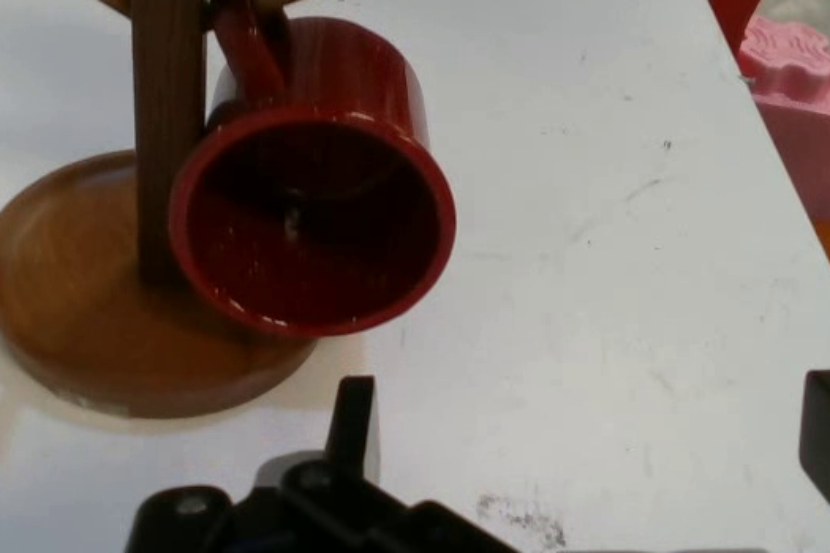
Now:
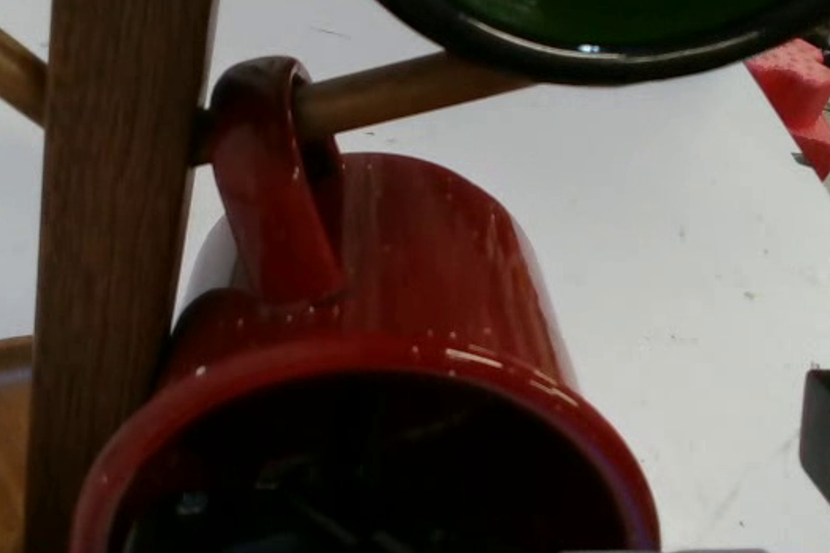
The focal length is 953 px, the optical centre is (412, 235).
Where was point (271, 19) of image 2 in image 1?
out of view
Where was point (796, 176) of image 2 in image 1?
[690, 3]
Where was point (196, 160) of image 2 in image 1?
[206, 28]
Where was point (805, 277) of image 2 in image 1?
[676, 81]
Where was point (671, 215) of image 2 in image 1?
[577, 43]
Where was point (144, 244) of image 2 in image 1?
[185, 74]
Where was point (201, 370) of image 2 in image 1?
[220, 127]
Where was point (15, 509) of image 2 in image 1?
[128, 244]
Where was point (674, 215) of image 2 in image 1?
[579, 43]
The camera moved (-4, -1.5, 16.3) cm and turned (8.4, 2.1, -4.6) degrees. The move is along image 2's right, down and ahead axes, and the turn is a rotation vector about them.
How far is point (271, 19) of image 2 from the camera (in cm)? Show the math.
Same point in image 1: out of view, so can't triangulate
Depth ≈ 57.8 cm
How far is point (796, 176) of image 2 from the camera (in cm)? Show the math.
Same point in image 1: (690, 3)
Lens distortion: small
Without the rotation = (690, 3) rotated by (-8.4, -2.1, 4.6) degrees = (658, 169)
Shift in x = 658 - 796 = -138 px
Pixels from centre = 658 - 412 = 246 px
Depth = (focal length × move right - pixels from centre × move ahead) / shift = (953 × (-4) - 246 × 16.3) / (-138) = (-3812 - 4009.8) / (-138) = -7821.8 / (-138) = 56.7 cm
